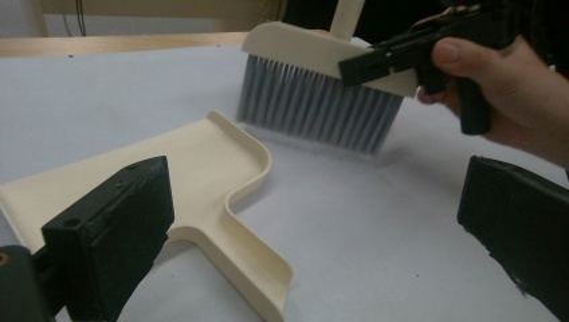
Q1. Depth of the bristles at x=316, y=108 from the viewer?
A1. 27.6 centimeters

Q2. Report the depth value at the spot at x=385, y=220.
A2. 25.3 centimeters

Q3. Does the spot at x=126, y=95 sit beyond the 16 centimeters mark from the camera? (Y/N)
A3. Y

